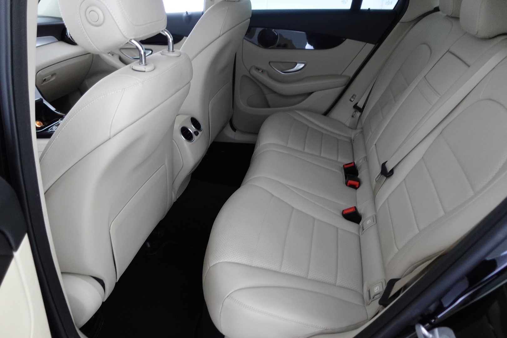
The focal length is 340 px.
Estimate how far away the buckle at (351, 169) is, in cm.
144.7
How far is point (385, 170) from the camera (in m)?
1.184
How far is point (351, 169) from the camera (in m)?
1.433
